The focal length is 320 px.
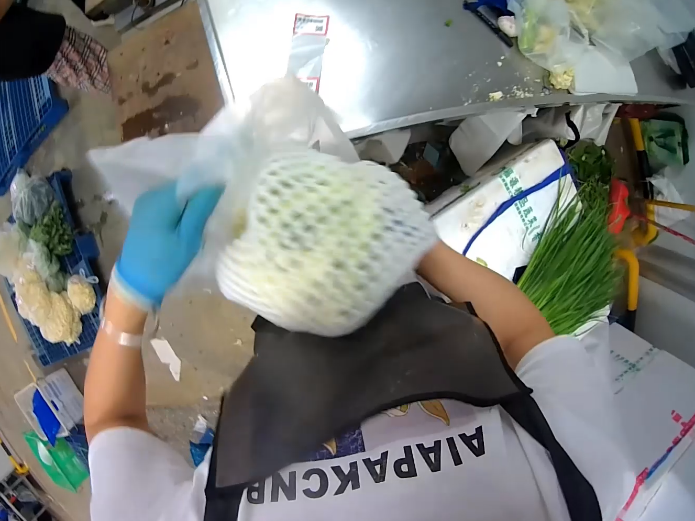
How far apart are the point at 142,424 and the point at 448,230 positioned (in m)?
0.73

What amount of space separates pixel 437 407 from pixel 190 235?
0.23 meters

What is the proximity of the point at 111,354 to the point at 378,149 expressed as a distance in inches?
30.66

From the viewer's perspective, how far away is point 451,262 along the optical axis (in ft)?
1.32

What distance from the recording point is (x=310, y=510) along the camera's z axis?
0.518 ft

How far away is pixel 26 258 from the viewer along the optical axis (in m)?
1.17

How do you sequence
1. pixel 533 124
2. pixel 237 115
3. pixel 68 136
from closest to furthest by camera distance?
1. pixel 237 115
2. pixel 533 124
3. pixel 68 136

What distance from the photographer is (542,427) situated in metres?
0.18

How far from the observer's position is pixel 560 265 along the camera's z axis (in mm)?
715

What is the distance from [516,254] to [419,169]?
0.72 meters

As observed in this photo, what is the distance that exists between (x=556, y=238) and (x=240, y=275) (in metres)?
0.81

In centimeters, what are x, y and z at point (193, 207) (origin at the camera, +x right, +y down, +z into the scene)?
(-11.7, -4.2, 22.7)

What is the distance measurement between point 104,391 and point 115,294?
120 millimetres

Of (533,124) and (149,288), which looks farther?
(533,124)

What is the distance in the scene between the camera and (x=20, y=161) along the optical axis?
128.5 cm

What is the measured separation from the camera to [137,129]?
78.3 cm

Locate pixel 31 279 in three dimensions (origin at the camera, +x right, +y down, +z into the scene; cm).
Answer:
(-169.3, 9.6, 111.4)

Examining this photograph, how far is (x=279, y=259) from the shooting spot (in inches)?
9.78

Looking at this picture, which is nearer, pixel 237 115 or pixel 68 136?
pixel 237 115

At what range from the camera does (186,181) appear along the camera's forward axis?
219mm

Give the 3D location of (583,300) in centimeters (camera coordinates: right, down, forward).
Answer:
(68.1, 10.4, 72.9)

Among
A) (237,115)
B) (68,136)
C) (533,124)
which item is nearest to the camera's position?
(237,115)
